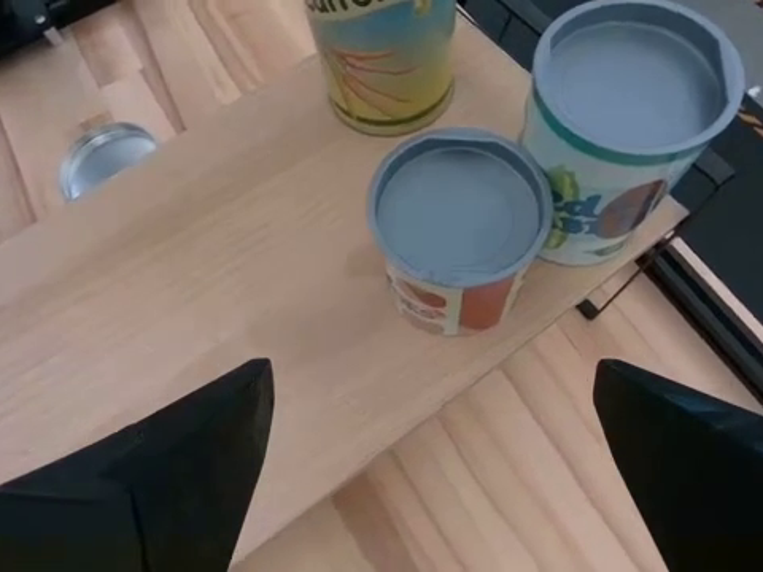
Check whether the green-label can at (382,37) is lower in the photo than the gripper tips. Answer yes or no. No
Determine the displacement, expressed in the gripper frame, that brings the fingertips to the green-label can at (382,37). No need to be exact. Left by 15 mm, up by 79 mm, forward by 139 mm
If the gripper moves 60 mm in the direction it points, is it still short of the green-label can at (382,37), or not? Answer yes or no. Yes
